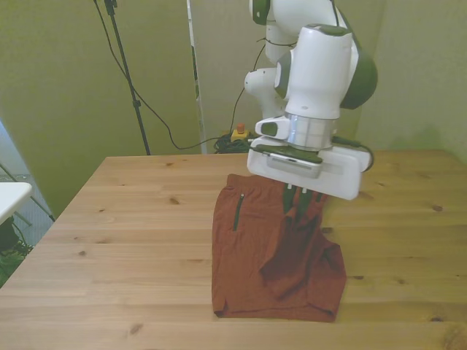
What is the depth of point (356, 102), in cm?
51.4
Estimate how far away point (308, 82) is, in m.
0.419
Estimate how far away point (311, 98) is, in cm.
42.7
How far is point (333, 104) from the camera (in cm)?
43.0
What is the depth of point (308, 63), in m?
0.413
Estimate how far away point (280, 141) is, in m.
0.478
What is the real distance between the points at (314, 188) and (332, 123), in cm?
11.5
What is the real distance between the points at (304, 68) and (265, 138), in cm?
13.1
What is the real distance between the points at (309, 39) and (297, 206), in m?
0.277
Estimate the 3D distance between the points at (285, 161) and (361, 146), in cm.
12.3
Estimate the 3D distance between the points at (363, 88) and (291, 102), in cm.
14.0
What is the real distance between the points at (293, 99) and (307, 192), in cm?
16.2
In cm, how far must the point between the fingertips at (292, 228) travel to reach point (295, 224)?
2.1
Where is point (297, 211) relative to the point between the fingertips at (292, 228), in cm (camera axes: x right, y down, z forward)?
0.3, -3.7, -2.9
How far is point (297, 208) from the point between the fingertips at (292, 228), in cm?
5.1
